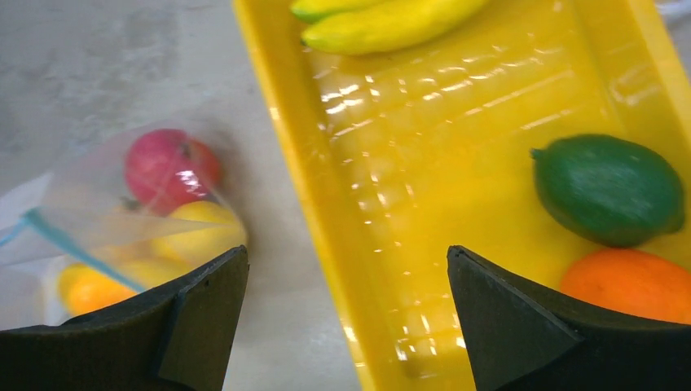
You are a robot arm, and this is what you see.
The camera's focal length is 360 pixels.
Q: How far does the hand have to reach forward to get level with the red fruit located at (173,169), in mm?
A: The red fruit located at (173,169): 142mm.
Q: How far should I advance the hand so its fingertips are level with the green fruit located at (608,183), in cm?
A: 6.5cm or so.
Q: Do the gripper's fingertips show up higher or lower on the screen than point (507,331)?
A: In the image, the gripper's fingertips appear higher than point (507,331).
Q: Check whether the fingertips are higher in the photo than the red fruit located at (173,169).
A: No.
